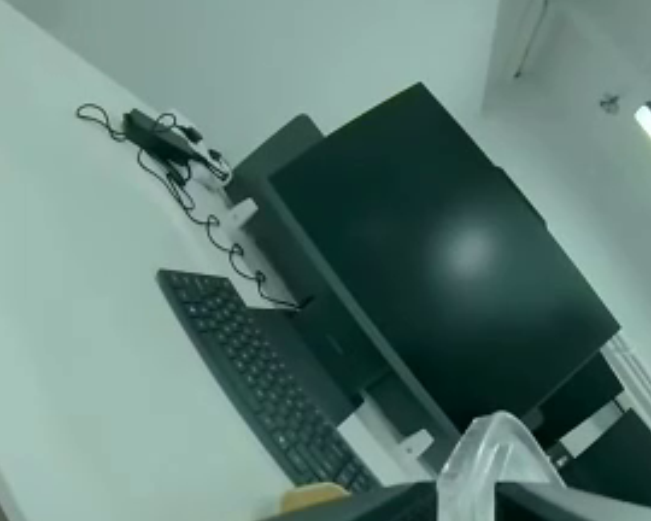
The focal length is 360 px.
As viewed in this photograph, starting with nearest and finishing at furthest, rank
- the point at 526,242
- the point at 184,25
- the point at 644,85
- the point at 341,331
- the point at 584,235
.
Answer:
the point at 526,242 < the point at 341,331 < the point at 184,25 < the point at 644,85 < the point at 584,235

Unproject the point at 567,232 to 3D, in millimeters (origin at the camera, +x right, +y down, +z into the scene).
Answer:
(1914, -272, 2502)

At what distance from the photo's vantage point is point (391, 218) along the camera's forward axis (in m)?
0.54

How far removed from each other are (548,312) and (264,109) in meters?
1.67

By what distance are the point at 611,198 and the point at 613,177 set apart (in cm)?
21.9

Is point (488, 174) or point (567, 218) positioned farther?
point (567, 218)

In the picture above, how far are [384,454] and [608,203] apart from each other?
303.9cm

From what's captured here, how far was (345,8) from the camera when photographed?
1.55 m

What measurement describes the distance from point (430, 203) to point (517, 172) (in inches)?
107.81

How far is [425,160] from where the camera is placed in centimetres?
54.4

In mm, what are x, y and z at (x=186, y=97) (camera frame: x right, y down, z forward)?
(-580, -645, 1495)

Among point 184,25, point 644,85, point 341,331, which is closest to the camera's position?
point 341,331

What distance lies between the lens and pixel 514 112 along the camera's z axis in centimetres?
290.3

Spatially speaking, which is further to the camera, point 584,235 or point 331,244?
point 584,235

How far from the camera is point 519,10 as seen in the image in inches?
85.47

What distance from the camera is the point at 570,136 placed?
2.68 meters

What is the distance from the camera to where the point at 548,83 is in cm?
279.2

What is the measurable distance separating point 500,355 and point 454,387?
80 millimetres

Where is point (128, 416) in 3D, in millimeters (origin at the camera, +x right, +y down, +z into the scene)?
(-152, 109, 264)

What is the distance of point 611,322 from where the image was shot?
42.1cm

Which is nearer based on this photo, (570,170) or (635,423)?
(635,423)

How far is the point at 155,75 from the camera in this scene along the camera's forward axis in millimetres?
1345

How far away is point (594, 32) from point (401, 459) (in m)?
2.98
